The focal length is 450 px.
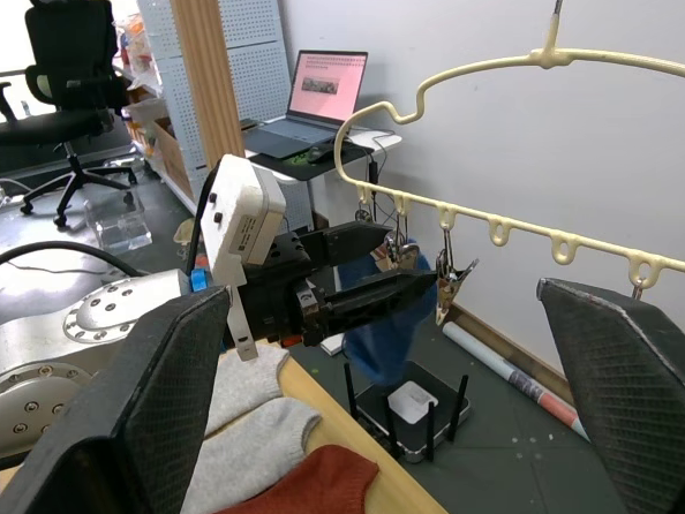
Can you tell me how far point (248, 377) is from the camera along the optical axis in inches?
19.79

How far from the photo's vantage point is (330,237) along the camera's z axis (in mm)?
281

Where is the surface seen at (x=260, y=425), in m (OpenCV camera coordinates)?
(-0.080, 0.166, 0.447)

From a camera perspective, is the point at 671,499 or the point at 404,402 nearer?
the point at 671,499

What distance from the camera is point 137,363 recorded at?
70 millimetres

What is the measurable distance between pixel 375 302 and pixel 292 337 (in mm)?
54

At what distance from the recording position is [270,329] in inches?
10.22

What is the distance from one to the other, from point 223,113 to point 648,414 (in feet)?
1.76

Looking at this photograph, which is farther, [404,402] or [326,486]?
[404,402]

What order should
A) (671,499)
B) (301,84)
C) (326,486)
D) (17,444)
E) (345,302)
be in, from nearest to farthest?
(671,499)
(17,444)
(345,302)
(326,486)
(301,84)

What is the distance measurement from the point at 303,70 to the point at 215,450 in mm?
1335

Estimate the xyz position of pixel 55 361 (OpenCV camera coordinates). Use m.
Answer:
(-0.134, 0.049, 0.213)

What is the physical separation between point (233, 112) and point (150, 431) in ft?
1.72

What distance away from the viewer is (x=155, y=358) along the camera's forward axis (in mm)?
72

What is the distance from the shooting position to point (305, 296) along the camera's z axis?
25.1 cm

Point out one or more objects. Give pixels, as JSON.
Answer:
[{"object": "office chair", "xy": [58, 44]}, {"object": "laptop desk", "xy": [324, 89]}]

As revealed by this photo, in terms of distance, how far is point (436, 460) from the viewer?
1.04 meters

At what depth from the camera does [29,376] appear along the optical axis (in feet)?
0.68
